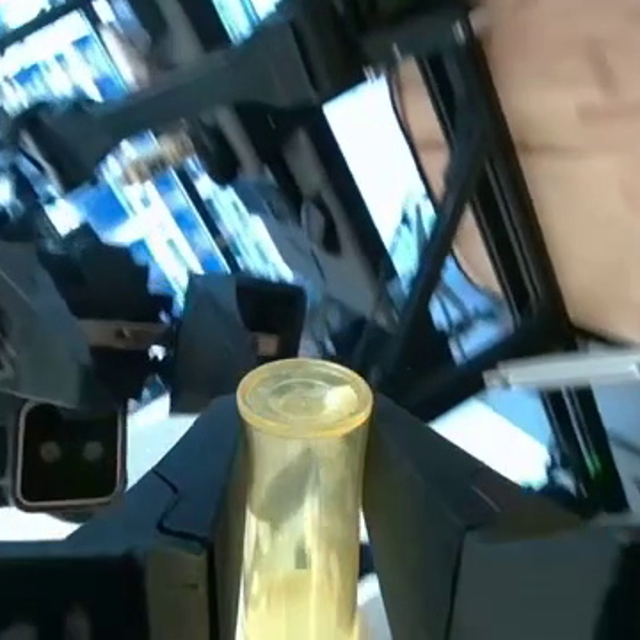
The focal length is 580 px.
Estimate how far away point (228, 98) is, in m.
0.483
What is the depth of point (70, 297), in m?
0.213
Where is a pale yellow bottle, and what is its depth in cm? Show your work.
Pixel: (304, 400)
Opposite edges: (248, 499), (360, 499)
Size in pixels = 360 - 248 = 112 px
Actual size ~ 1.8 cm
Distance = focal length * actual size / size in pixels = 580 * 1.8 / 112 = 9.3 cm
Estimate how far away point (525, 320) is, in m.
0.589
